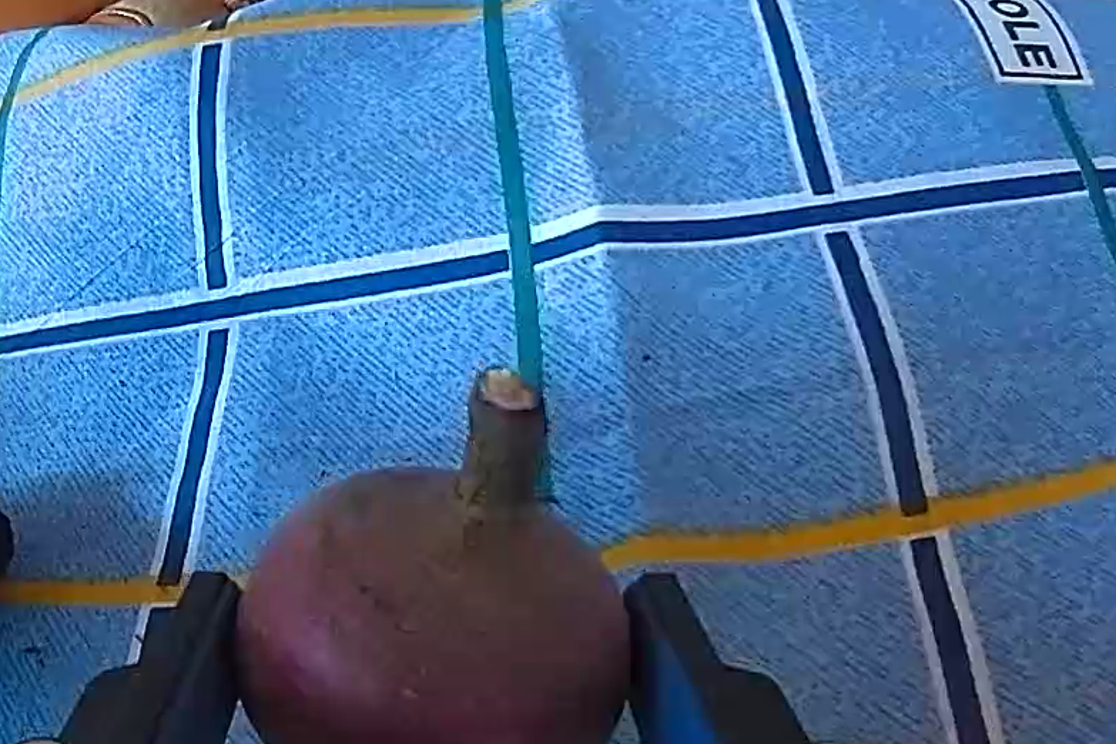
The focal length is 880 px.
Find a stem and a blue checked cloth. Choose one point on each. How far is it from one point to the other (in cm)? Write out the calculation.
Stem: at (500, 469), depth ≈ 9.8 cm
Blue checked cloth: at (1062, 385), depth ≈ 15.8 cm
Gap across the image ≈ 13.3 cm
Depth gap = 15.8 - 9.8 = 6.0 cm
Straight-line distance = sqrt(gap across the image^2 + depth gap^2) = sqrt(13.3^2 + 6.0^2) = 14.6 cm
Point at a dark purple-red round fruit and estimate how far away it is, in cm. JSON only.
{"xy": [429, 636], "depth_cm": 9.2}
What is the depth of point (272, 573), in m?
0.10
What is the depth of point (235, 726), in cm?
14.9
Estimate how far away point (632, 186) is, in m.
0.20
